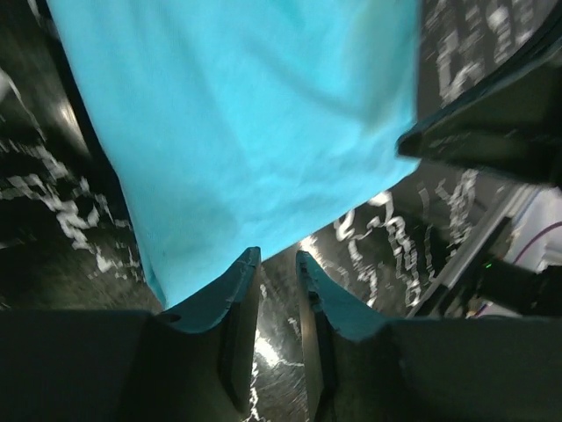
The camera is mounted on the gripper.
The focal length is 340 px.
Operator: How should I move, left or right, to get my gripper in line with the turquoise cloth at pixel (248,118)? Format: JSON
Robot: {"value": "left"}
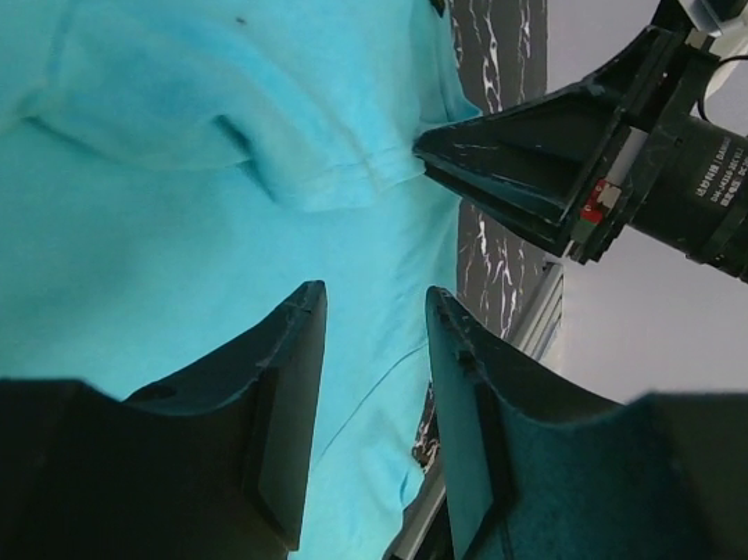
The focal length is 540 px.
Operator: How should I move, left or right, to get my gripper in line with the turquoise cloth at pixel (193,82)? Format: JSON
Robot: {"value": "left"}
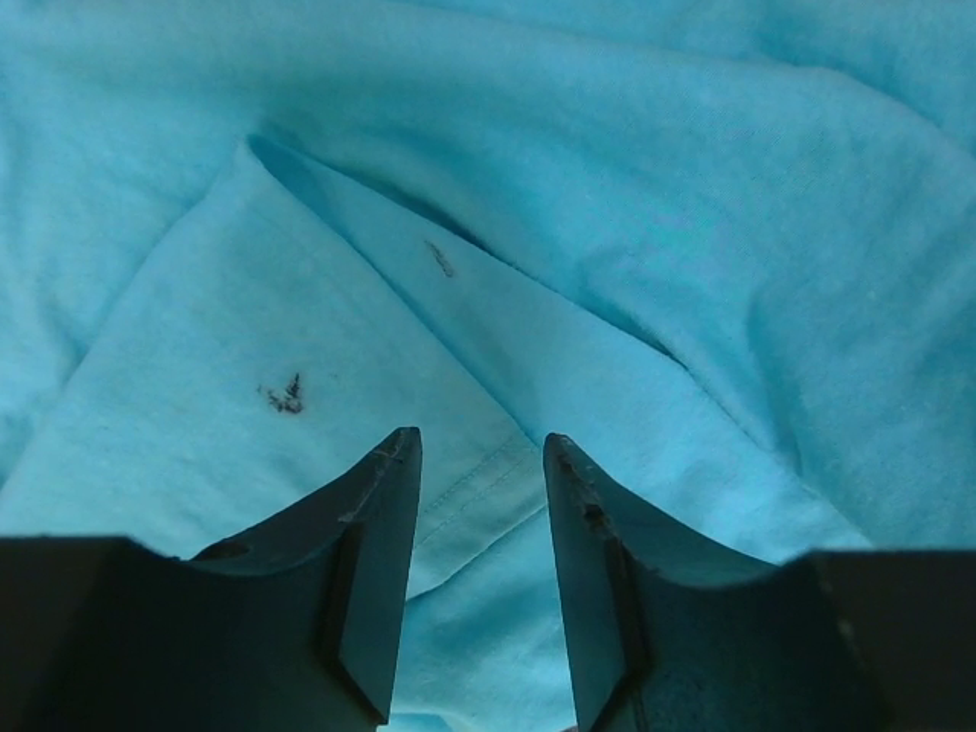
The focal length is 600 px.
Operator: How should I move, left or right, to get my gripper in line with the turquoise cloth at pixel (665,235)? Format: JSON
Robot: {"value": "right"}
